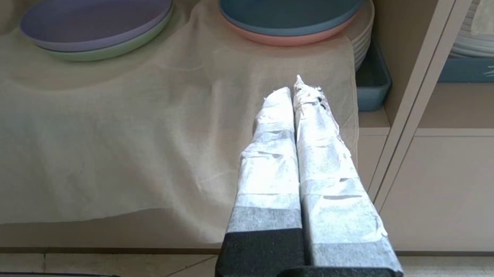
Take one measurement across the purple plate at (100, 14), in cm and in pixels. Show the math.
Real size ≈ 18.8 cm
Opposite edges: (22, 30), (172, 0)
Size in the image = √((172 - 22)² + (30 - 0)²) = 153 px
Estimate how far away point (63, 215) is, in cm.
54.9
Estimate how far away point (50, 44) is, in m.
0.398
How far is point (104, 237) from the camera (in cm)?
66.1
